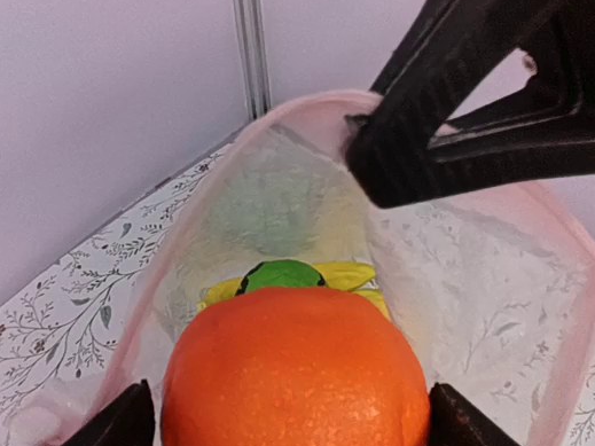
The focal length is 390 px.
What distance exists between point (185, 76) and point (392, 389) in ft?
1.79

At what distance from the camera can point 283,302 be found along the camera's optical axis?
0.09 metres

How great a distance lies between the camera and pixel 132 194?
537 millimetres

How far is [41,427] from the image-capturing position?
295 millimetres

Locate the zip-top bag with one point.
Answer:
(487,283)

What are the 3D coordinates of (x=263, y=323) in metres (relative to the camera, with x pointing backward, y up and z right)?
(-0.081, -0.021, -0.007)

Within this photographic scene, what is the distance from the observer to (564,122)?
7.5cm

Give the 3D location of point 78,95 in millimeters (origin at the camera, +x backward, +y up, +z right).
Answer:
(-406, 153, -265)

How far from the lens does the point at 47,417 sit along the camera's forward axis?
302 millimetres

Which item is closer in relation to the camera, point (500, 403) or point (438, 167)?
point (438, 167)

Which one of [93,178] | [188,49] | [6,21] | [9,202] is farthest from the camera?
[188,49]

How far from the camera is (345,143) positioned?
0.243 feet

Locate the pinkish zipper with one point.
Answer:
(292, 103)

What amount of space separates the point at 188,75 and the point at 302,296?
1.716ft

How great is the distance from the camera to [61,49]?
1.187 feet

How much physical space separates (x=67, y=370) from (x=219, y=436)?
0.37 metres

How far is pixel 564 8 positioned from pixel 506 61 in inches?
15.24

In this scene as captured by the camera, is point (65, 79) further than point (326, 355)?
Yes

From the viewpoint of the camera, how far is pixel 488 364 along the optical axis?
1.093 feet
